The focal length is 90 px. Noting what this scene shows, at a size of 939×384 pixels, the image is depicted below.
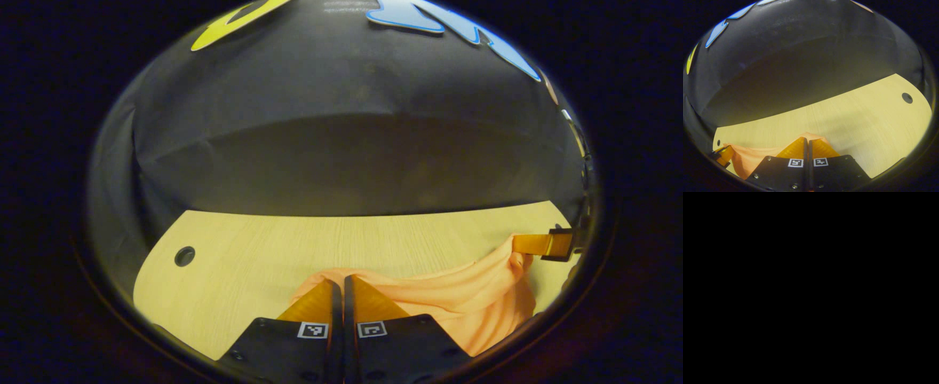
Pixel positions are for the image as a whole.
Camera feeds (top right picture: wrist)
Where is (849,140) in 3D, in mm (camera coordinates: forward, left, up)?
(154, -87, -111)

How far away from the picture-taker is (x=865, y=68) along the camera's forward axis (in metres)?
0.23

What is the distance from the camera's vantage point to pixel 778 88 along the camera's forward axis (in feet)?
0.71

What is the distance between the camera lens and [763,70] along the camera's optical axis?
17.1 cm

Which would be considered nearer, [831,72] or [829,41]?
[829,41]

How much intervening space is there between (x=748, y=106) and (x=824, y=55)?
0.29 m

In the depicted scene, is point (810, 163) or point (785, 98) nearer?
point (810, 163)

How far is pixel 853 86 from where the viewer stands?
279 mm

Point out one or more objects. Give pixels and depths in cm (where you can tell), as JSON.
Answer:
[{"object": "shirt", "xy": [753, 157]}, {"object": "table", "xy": [862, 120], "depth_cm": 18.6}]

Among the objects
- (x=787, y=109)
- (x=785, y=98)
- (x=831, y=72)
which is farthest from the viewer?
(x=787, y=109)

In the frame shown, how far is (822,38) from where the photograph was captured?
0.15m

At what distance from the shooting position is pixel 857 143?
140mm

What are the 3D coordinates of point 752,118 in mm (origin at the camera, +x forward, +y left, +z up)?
(282, 243, -106)

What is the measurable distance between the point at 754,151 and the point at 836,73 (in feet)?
1.16

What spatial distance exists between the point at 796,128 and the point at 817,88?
0.14 m

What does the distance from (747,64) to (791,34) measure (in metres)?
0.13

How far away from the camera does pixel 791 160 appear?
0.194ft

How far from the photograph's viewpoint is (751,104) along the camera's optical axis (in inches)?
9.18
